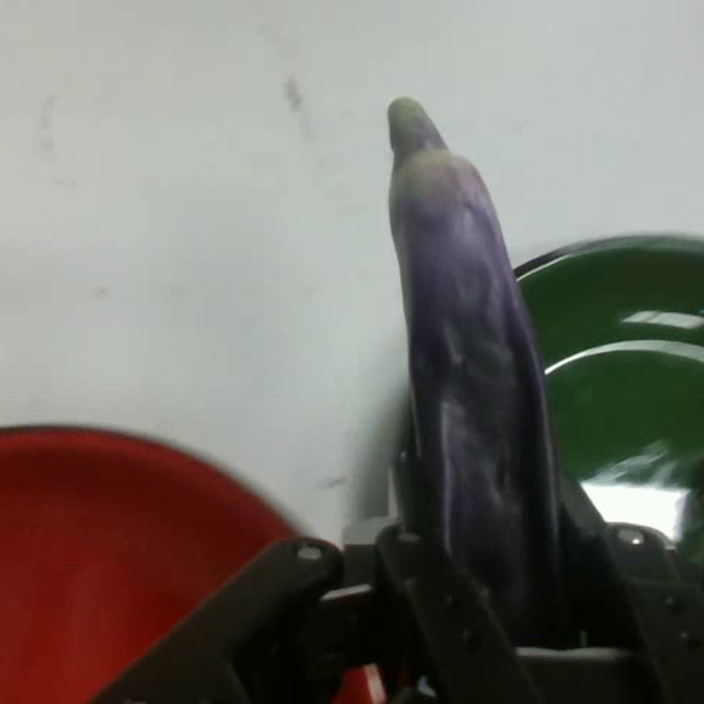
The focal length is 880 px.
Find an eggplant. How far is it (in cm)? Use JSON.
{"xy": [475, 409], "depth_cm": 15.9}
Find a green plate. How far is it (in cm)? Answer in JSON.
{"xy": [629, 308], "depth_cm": 37.1}
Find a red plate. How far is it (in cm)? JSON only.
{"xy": [57, 541], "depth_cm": 31.5}
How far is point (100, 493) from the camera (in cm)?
31.2
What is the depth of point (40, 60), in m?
0.431
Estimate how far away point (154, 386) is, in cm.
35.3
